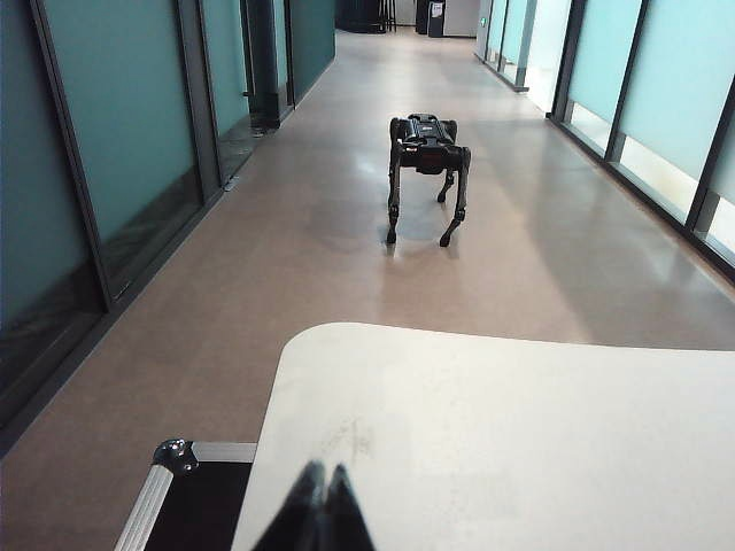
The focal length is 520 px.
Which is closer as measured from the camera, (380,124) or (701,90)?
(701,90)

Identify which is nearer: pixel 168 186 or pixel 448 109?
pixel 168 186

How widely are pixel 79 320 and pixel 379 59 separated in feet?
20.377

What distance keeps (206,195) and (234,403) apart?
151.1 cm

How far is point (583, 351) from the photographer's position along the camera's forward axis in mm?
401

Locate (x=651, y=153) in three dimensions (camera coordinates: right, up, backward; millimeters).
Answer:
(1583, 716, -3023)

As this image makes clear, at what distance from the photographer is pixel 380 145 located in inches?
152.91

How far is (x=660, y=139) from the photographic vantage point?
2873mm

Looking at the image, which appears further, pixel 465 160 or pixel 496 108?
pixel 496 108

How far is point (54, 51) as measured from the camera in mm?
1408

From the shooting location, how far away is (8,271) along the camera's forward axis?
1.287 m

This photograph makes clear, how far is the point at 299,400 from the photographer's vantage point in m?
0.344

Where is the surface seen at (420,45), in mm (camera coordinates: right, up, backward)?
(648, 3439, -7754)

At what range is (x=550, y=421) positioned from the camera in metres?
0.334

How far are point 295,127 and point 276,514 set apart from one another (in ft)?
14.050

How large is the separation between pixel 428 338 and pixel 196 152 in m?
2.400

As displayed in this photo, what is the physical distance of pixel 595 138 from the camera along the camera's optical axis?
3.898m

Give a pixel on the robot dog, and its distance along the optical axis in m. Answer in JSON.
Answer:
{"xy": [428, 171], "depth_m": 2.202}

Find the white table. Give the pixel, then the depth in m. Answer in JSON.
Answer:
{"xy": [517, 436], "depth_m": 0.322}
